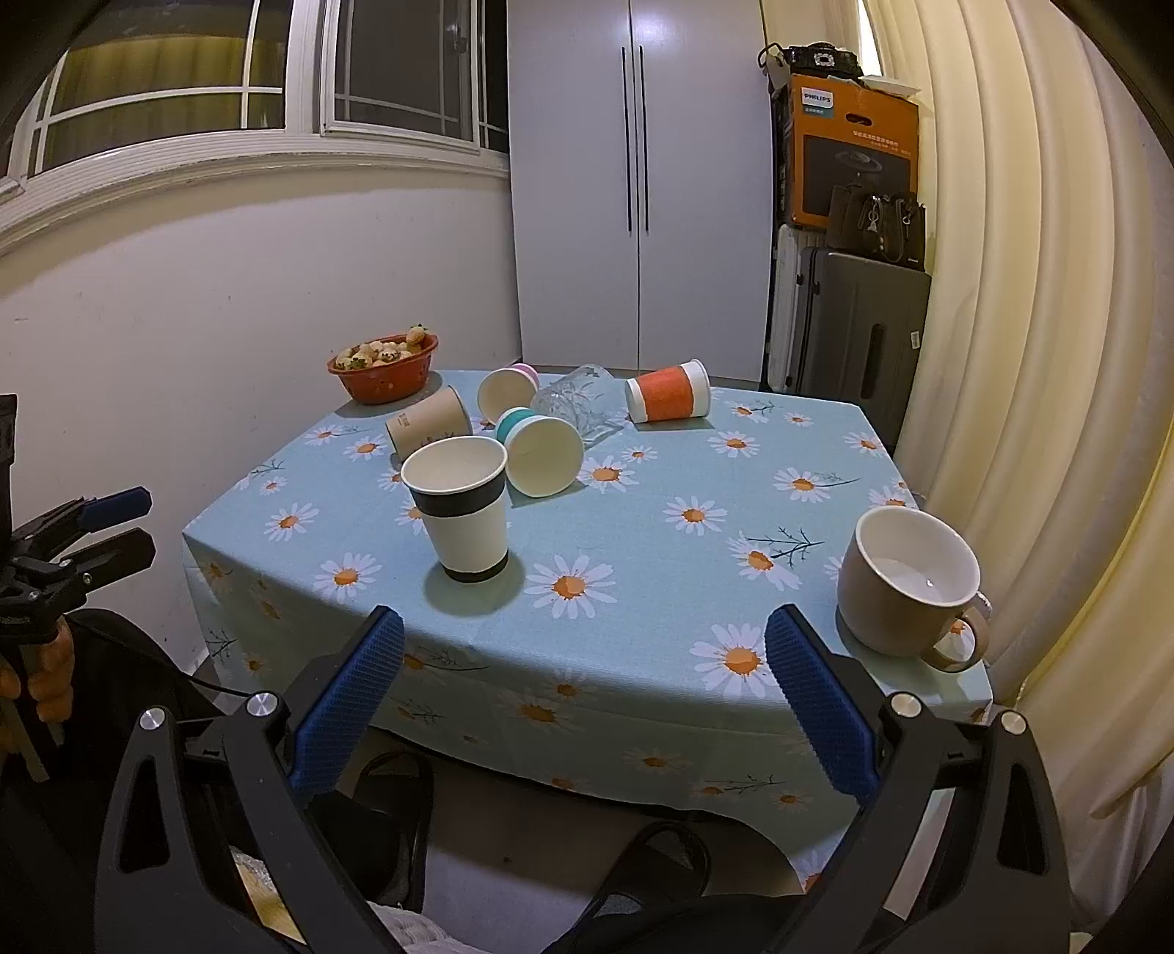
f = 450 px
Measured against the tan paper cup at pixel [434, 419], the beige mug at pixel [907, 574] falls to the right in the image.
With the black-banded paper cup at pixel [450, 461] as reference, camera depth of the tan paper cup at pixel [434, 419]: farther.
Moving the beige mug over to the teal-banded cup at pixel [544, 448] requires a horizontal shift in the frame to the left.
